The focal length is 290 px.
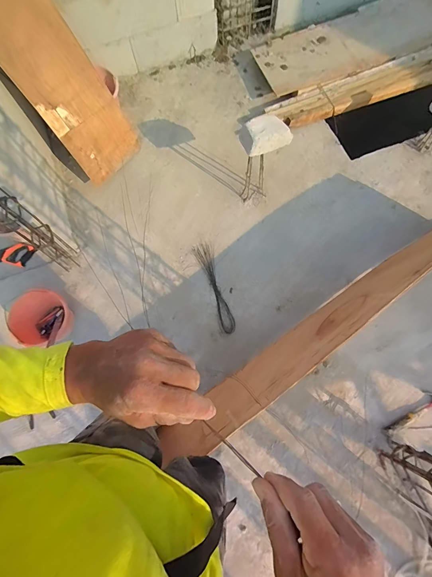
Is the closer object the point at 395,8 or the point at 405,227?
the point at 405,227

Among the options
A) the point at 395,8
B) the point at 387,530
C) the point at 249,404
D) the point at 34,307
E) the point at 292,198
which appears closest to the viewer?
the point at 249,404

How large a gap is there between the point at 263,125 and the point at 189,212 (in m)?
0.545

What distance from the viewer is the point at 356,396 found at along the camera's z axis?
1.208m

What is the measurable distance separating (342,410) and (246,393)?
478 mm

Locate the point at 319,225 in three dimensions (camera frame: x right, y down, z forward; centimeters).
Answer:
(51.2, -31.3, 144.5)

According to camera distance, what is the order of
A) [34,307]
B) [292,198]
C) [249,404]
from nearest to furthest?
[249,404], [34,307], [292,198]

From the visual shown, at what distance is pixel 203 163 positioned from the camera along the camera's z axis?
160.7cm

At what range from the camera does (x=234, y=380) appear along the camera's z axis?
110.4 cm

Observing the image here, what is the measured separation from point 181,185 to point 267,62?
87.8cm

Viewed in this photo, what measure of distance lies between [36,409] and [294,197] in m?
1.476

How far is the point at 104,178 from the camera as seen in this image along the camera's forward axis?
4.948 feet

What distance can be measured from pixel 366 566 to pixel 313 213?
57.11 inches

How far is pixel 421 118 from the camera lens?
1.600 metres

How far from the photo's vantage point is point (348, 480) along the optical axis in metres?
1.119

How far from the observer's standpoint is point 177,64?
1.742 metres

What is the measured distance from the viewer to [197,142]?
1649 mm

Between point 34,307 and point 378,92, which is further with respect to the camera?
point 378,92

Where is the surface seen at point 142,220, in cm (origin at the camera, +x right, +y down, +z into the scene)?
(-37.8, -34.9, 149.2)

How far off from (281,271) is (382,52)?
1473mm

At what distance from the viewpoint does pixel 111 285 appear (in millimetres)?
1482

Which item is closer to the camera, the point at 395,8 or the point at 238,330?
the point at 238,330

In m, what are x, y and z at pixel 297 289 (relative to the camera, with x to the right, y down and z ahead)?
(0.378, 0.003, 1.354)
